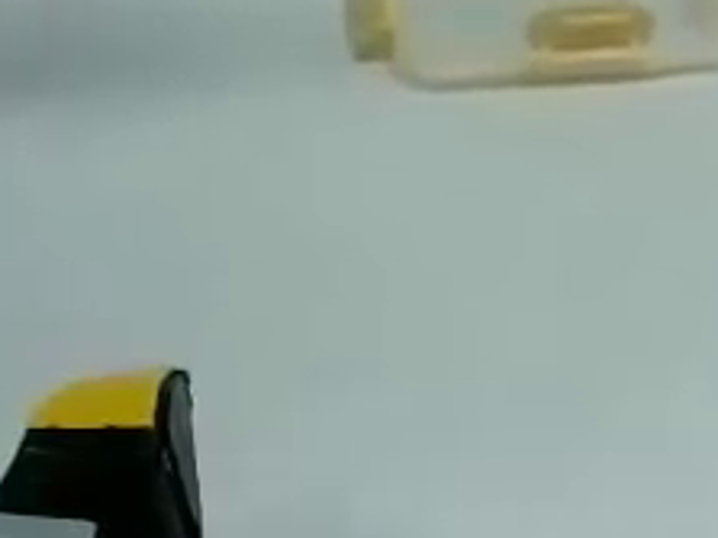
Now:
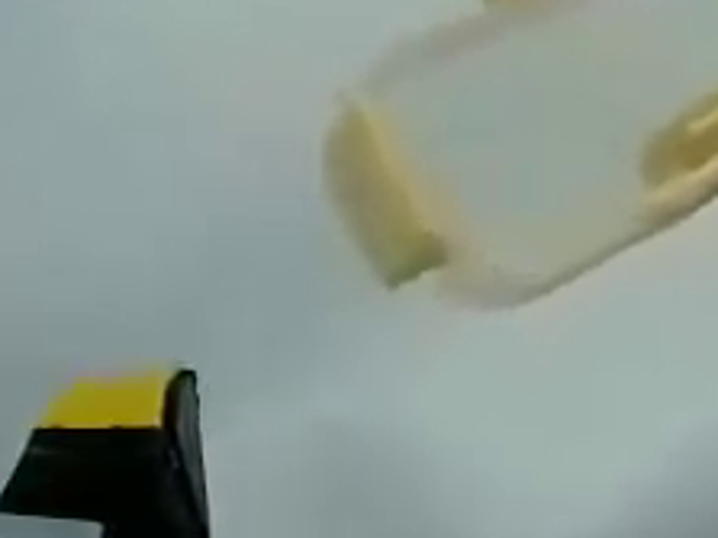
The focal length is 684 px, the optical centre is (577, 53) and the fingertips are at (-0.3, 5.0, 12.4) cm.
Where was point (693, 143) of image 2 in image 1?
[563, 32]
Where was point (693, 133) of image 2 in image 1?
[564, 25]
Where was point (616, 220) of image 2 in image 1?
[501, 63]
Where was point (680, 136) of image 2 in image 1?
[555, 23]
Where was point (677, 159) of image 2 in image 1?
[550, 38]
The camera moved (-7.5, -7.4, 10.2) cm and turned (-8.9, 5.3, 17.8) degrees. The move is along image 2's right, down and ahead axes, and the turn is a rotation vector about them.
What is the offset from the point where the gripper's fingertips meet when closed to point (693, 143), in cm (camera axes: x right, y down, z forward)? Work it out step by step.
Match in image 1: (563, 32)
Lens distortion: small
Without the rotation = (563, 32) rotated by (8.9, -5.3, -17.8) degrees = (477, -59)
Parallax in x = 477 - 693 = -216 px
Pixels from centre = 477 - 577 = -100 px
Depth = (focal length * move right - pixels from centre * move ahead) / parallax = (684 * (-7.5) - (-100) * 10.2) / (-216) = (-5130 - (-1020)) / (-216) = -4110 / (-216) = 19.0 cm
Right of the camera = (x - centre x) * depth / focal length = (693 - 577) * 19.0 / 684 = 3.2 cm
Down from the camera = (y - centre y) * depth / focal length = (143 - 53) * 19.0 / 684 = 2.5 cm
Offset = (right, down, depth) - fingertips = (3.2, 2.5, 19.0) - (-0.3, 5.0, 12.4) = (3.5, -2.5, 6.6) cm
Is that point where the fingertips would close? no
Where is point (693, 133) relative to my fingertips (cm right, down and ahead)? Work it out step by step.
Match in image 1: (564, 25)
Lens distortion: small
Without the rotation = (564, 25) rotated by (8.9, -5.3, -17.8) degrees = (476, -66)
Parallax in x = 476 - 693 = -217 px
Pixels from centre = 476 - 577 = -101 px
Depth = (focal length * move right - pixels from centre * move ahead) / parallax = (684 * (-7.5) - (-101) * 10.2) / (-217) = (-5130 - (-1030.2)) / (-217) = -4099.8 / (-217) = 18.9 cm
Right of the camera = (x - centre x) * depth / focal length = (693 - 577) * 18.9 / 684 = 3.2 cm
Down from the camera = (y - centre y) * depth / focal length = (133 - 53) * 18.9 / 684 = 2.2 cm
Offset = (right, down, depth) - fingertips = (3.2, 2.2, 18.9) - (-0.3, 5.0, 12.4) = (3.5, -2.8, 6.5) cm
Is that point where the fingertips would close? no
